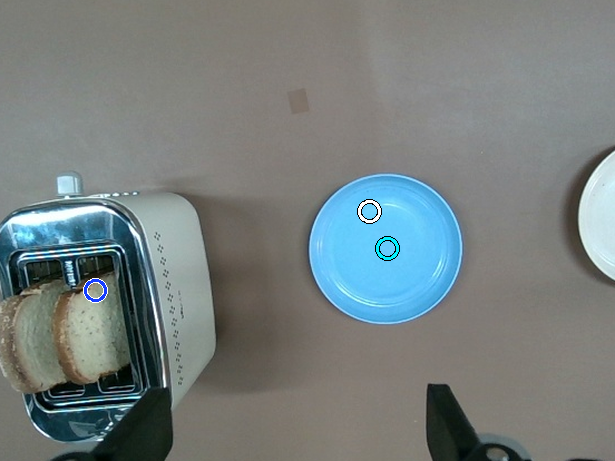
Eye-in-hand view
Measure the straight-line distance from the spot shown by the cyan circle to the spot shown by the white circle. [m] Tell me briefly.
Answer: Best guess: 0.056 m.
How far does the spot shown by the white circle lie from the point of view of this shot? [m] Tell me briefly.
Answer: Roughly 0.569 m from the viewpoint.
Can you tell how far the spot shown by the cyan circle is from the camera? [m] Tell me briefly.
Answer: Close to 0.574 m.
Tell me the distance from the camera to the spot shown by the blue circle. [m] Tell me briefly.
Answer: 0.426 m from the camera.
